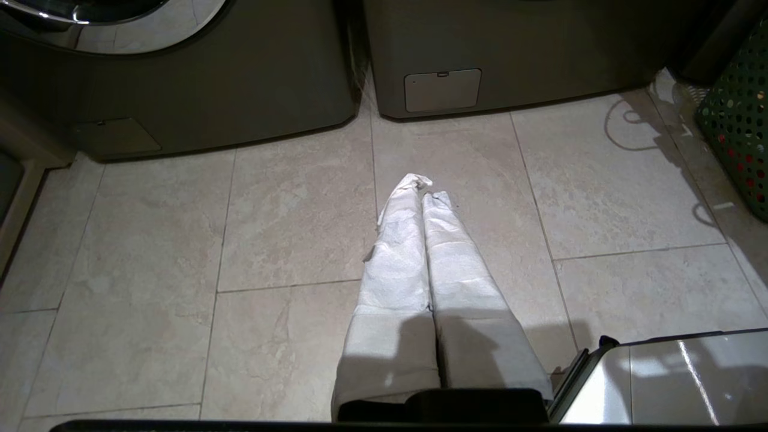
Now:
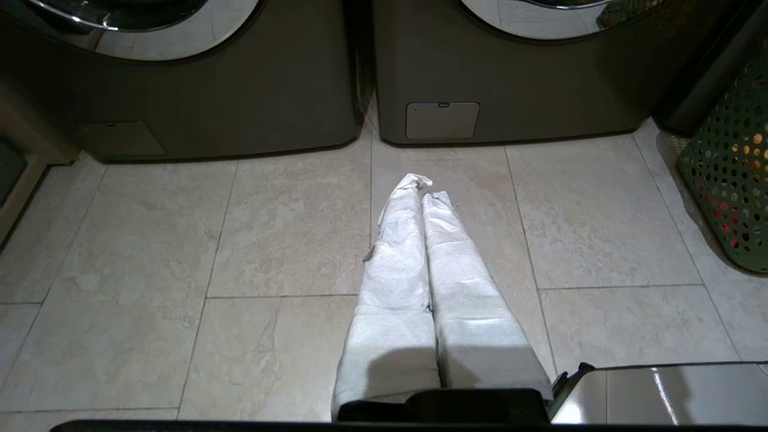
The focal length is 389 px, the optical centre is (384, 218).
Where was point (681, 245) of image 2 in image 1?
[701, 203]
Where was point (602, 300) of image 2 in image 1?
[620, 267]
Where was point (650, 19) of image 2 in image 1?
out of view
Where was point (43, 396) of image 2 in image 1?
[70, 399]
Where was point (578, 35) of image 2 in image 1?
out of view
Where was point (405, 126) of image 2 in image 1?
[404, 100]
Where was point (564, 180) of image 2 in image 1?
[574, 143]
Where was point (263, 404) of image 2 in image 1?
[283, 395]
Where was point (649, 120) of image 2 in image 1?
[664, 71]
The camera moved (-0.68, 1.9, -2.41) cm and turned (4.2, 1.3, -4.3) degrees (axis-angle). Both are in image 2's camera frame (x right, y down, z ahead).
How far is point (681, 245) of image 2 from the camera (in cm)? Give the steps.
In image 1: (701, 203)
Lens distortion: small
Without the rotation = (701, 203) rotated by (-4.2, -1.3, 4.3) degrees = (686, 255)
Shift in y = 255 − 245 = 10 px
Pixels from centre = 255 − 218 = 37 px
Depth = (focal length × move down − pixels from centre × move ahead) ÷ shift = (389 × 1.9 − 37 × (-2.41)) ÷ 10 = (739.1 − (-89.17)) ÷ 10 = 828.27 ÷ 10 = 82.8 cm
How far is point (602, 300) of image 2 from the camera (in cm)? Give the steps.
In image 1: (620, 267)
Lens distortion: small
Without the rotation = (620, 267) rotated by (-4.2, -1.3, 4.3) degrees = (606, 313)
Shift in y = 313 − 300 = 13 px
Pixels from centre = 313 − 218 = 95 px
Depth = (focal length × move down − pixels from centre × move ahead) ÷ shift = (389 × 1.9 − 95 × (-2.41)) ÷ 13 = (739.1 − (-228.95)) ÷ 13 = 968.05 ÷ 13 = 74.5 cm
